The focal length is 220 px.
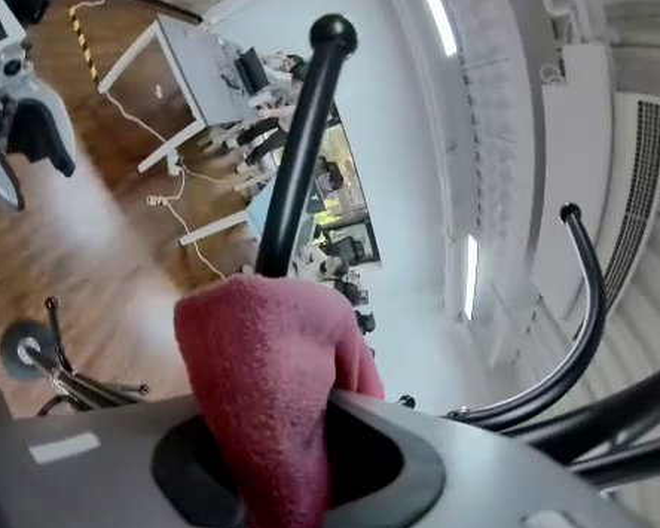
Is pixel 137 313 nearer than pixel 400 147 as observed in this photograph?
Yes

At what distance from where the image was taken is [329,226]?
400.3cm

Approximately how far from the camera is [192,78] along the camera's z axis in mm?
942

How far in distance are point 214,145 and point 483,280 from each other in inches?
160.89

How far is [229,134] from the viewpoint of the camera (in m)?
2.30

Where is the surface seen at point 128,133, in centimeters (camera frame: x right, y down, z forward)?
(-149.9, -101.3, 115.3)

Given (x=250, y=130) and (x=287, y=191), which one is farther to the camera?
(x=250, y=130)

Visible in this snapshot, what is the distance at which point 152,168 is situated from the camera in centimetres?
136.7

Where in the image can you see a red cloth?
[265, 366]

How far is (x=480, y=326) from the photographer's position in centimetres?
326.6

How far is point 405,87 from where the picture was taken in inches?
93.03

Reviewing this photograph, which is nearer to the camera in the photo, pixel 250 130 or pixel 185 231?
pixel 185 231

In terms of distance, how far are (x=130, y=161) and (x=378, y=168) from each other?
294.8 centimetres

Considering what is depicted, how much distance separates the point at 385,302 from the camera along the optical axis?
4350 millimetres

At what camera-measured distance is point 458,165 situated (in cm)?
247.2

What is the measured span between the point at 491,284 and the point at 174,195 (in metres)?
3.90

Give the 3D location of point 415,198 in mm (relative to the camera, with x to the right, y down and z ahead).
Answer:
(1310, -987, 3277)

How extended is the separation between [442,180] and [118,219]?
3.27 m
